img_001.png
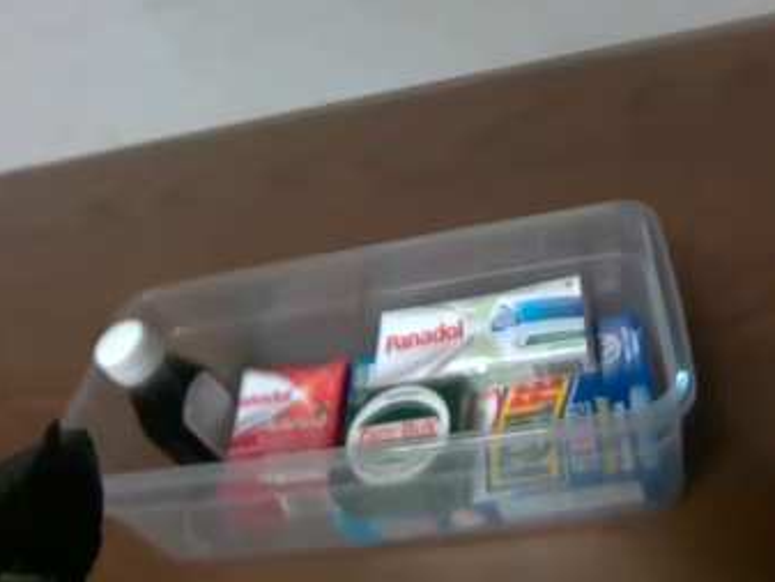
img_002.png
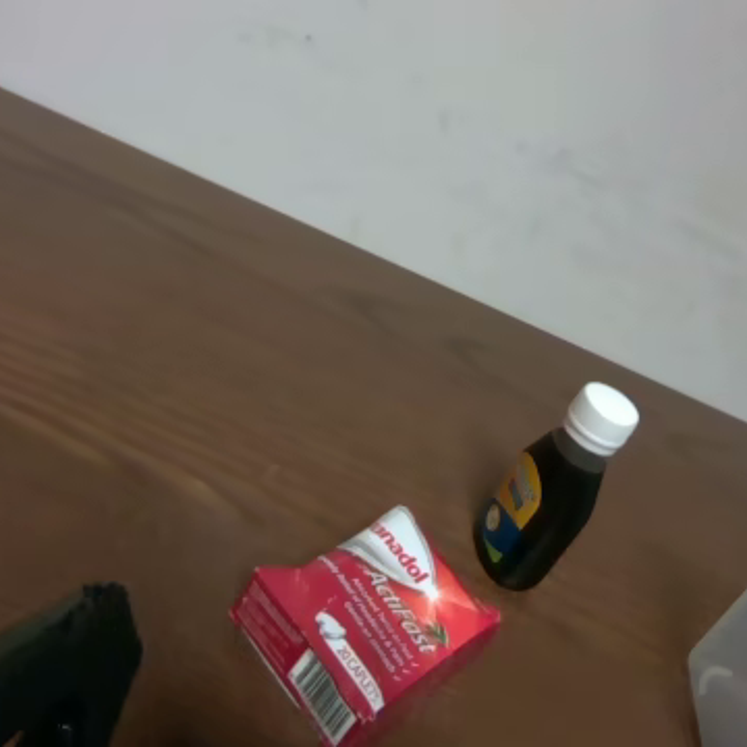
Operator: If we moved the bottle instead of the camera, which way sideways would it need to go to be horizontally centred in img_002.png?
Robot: left
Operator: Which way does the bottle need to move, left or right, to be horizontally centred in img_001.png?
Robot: right
